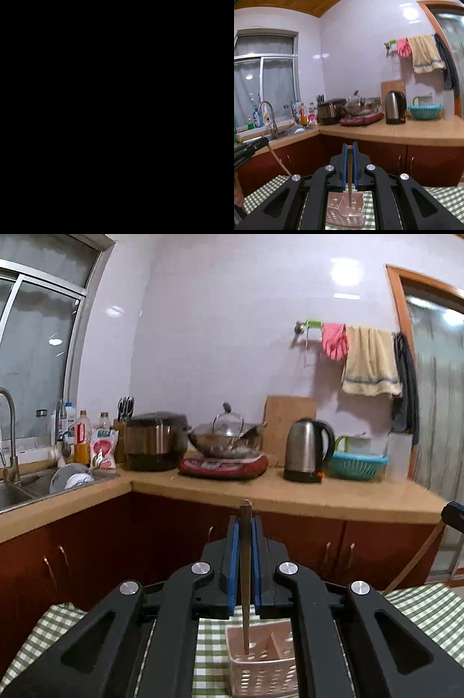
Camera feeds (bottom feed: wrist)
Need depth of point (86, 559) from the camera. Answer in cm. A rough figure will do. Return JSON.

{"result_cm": 56}

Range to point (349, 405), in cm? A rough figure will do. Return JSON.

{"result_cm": 101}

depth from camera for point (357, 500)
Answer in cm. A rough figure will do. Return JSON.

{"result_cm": 60}

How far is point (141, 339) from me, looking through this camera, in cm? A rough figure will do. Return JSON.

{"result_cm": 135}

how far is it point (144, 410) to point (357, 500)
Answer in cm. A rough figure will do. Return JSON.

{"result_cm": 132}

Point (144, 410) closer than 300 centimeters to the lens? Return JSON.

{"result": true}

